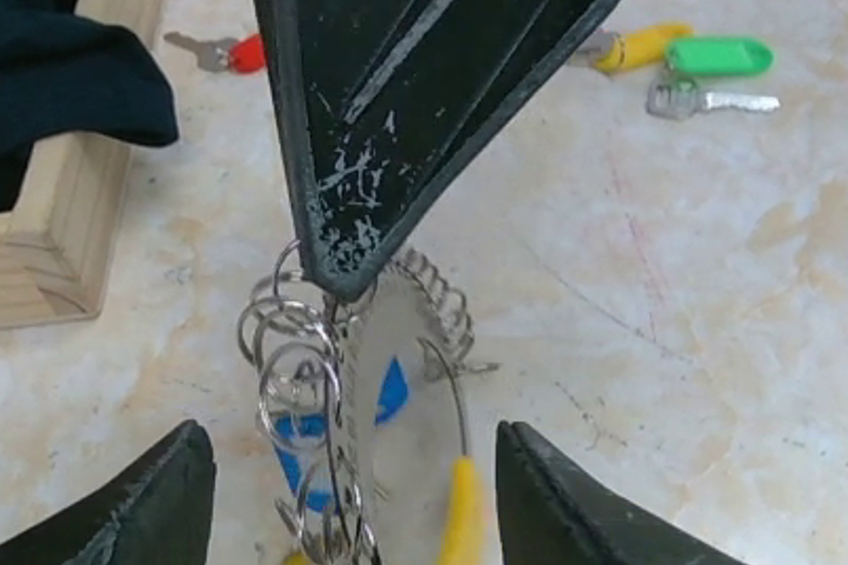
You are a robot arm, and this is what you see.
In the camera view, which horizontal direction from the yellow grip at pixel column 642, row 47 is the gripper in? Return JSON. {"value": "left"}
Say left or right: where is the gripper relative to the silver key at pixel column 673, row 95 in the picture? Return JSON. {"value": "left"}
